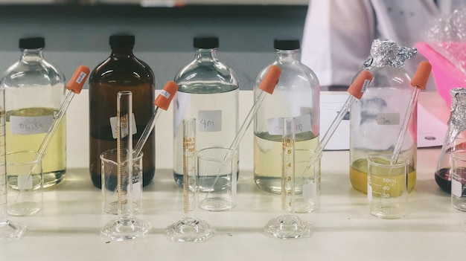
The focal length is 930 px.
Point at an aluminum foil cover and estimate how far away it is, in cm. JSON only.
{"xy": [388, 54], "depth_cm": 98.8}
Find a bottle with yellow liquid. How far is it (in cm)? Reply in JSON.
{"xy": [382, 114], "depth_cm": 100.3}
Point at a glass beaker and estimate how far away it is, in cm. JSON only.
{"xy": [387, 185], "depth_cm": 94.2}
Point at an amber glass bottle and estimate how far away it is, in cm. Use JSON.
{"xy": [106, 103], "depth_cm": 98.3}
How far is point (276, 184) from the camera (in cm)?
100.1
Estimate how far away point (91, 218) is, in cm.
92.6
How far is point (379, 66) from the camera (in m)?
1.00
